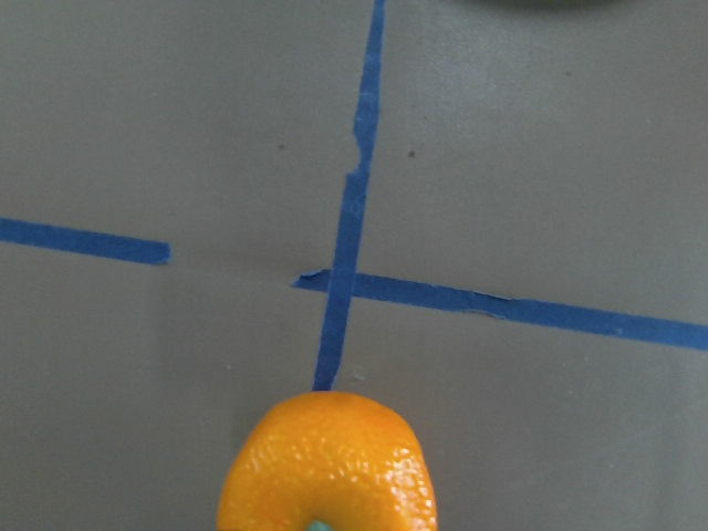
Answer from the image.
**Guess how far the point at (x=199, y=466) is from the lens. Report lengths in cm.**
About 21 cm

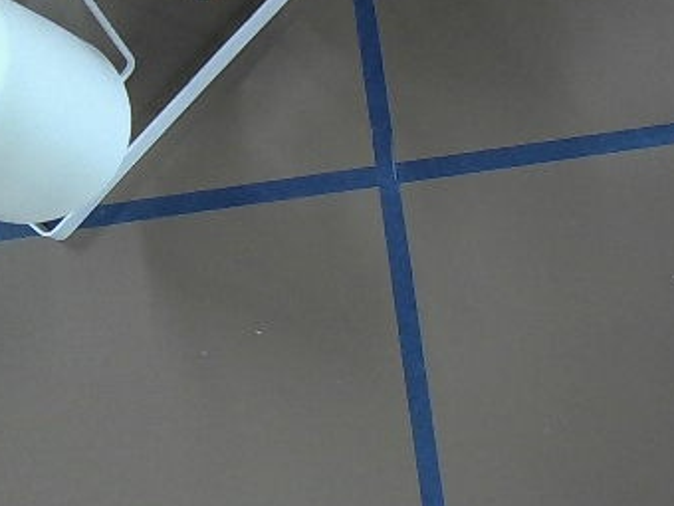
**Guess how far the point at (x=423, y=487) is from the lens. Report lengths in cm.**
About 40 cm

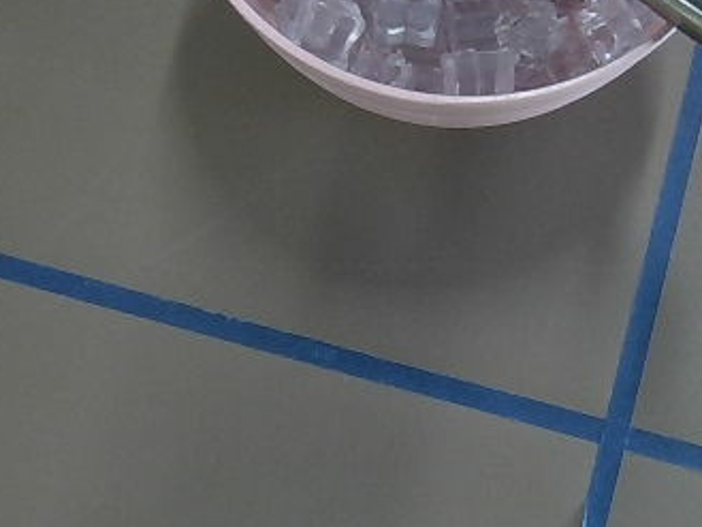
**Guess how far the point at (x=338, y=11) is from the lens. Report lengths in cm.**
About 38 cm

